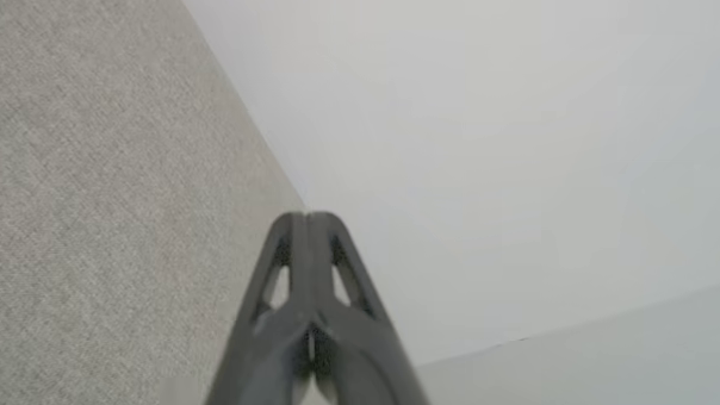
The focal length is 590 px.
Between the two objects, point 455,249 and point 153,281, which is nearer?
point 153,281

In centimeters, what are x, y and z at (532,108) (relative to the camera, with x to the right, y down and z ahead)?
(18.5, -10.4, 65.0)

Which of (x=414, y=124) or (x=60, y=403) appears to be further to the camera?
(x=414, y=124)

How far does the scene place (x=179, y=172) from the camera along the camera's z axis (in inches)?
12.00

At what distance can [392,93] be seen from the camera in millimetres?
643

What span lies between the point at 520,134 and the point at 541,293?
10.45 inches

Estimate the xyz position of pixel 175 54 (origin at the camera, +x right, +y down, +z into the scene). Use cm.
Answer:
(-11.4, -9.2, 34.8)

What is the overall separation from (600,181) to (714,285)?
242 mm

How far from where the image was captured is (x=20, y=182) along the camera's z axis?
0.203 meters

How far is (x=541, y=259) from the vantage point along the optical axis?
79.4 centimetres

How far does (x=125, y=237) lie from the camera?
247 millimetres

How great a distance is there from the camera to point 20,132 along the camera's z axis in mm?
209

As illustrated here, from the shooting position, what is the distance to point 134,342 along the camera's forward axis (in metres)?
0.233

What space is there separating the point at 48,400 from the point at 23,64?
0.128 m

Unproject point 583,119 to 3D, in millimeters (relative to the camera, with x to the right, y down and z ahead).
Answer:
(241, -92, 655)

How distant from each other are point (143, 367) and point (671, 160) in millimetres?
633

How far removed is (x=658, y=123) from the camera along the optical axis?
2.139 ft

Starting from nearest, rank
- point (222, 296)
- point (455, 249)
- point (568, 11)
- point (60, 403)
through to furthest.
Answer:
point (60, 403) < point (222, 296) < point (568, 11) < point (455, 249)

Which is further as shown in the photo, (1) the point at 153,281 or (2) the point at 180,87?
(2) the point at 180,87

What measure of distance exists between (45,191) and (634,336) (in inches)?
33.65

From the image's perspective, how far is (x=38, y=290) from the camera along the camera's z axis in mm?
198

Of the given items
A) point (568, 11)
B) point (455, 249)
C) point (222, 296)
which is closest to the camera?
point (222, 296)

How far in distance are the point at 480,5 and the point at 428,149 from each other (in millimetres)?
179
